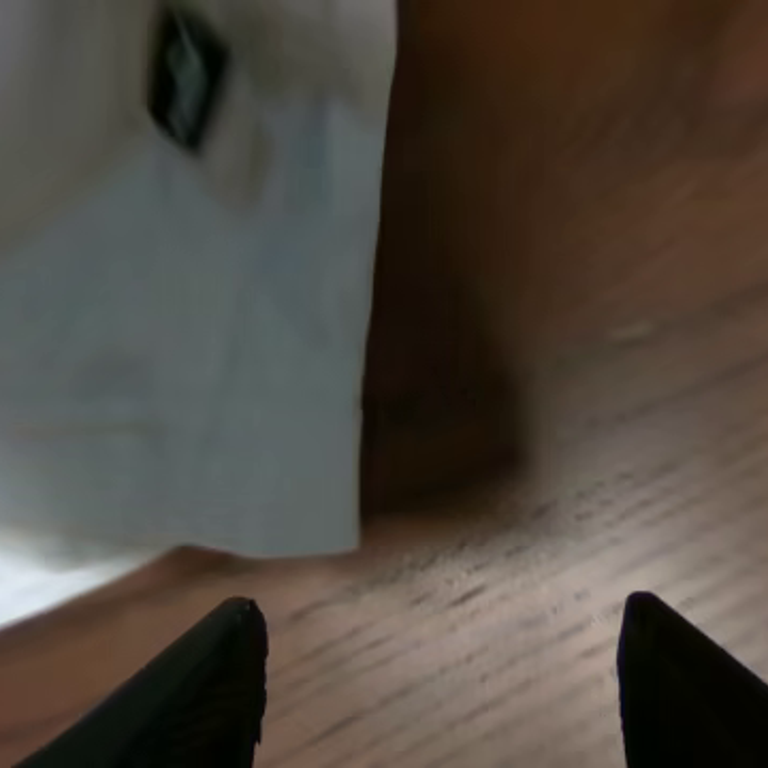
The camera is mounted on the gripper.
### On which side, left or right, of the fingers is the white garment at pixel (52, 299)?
Left

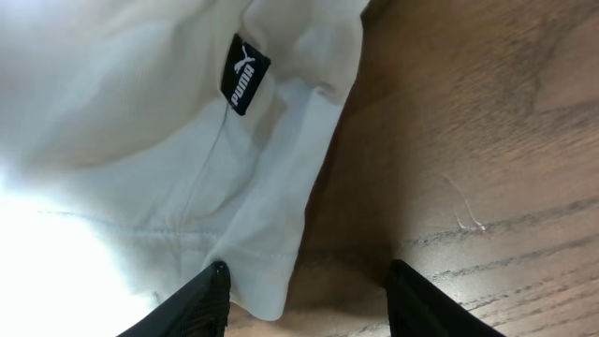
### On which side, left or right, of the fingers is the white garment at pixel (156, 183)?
Left

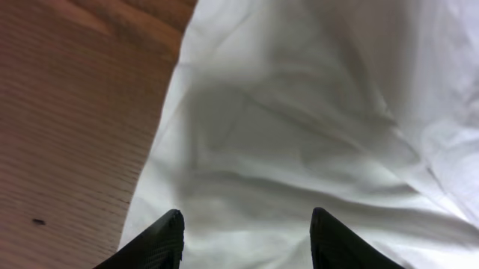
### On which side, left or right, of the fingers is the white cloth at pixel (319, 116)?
Right

